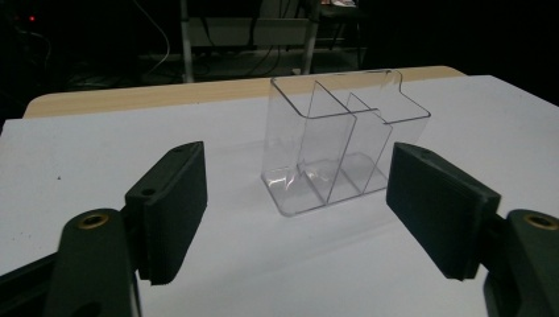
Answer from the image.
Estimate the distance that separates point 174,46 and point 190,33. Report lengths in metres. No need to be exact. 0.21 m.
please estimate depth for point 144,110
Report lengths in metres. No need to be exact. 0.35 m.
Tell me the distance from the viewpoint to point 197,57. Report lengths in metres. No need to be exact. 1.96 m.
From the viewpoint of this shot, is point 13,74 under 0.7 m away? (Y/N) N.
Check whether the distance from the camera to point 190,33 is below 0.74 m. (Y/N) N.
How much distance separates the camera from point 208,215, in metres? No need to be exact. 0.24 m.
